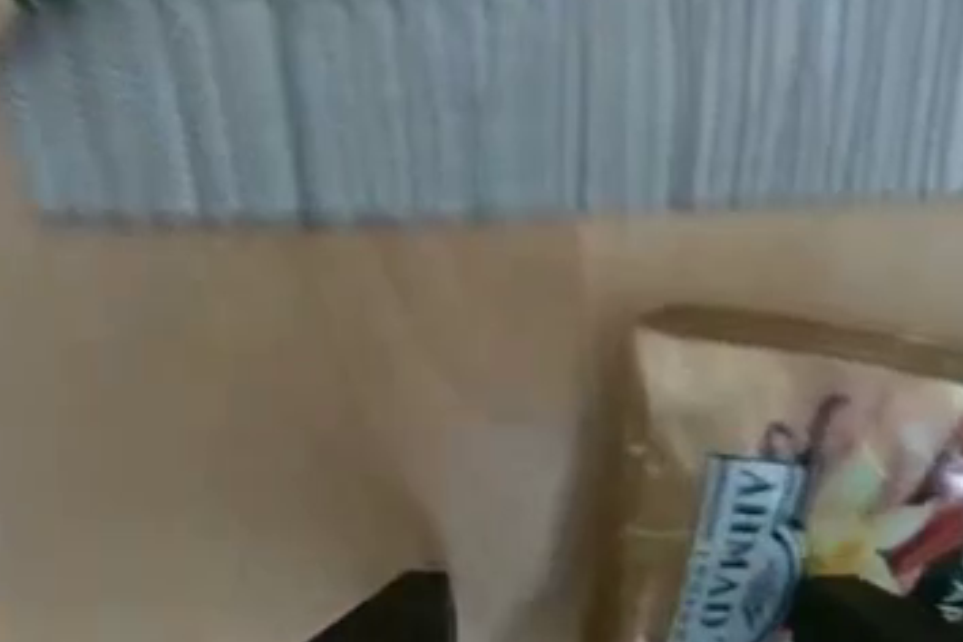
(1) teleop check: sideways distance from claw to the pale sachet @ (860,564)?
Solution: 2.5 centimetres right.
